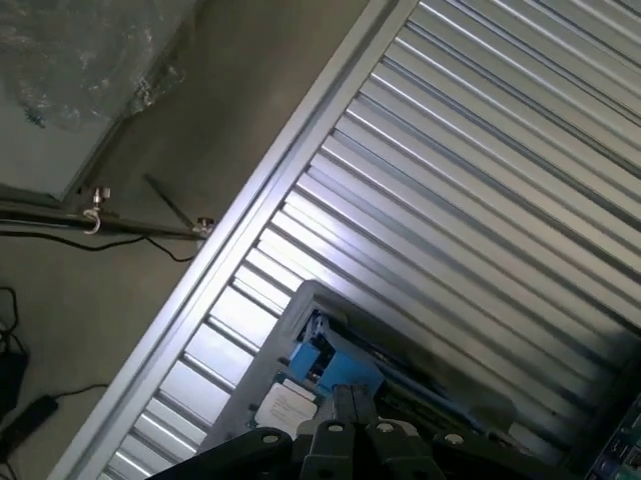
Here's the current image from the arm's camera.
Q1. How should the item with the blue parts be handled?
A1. Lift it gently by its outer edges, without pressing on the parts inside.

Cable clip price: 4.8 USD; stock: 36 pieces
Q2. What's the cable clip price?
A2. 4.8 USD

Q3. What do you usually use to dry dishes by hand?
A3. A tea towel

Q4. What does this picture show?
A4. A dark gripper is over a grey tray holding blue and dark parts, on a ribbed silver metal surface, with cables and clear plastic off to the left.

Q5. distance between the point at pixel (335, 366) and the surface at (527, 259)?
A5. 239 millimeters.

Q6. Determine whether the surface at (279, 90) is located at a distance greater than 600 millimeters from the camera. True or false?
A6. True.

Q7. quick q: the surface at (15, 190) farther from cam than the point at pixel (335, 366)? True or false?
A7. True.

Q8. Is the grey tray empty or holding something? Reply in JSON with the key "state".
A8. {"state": "holding something"}

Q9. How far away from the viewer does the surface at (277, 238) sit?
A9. 348 millimeters.

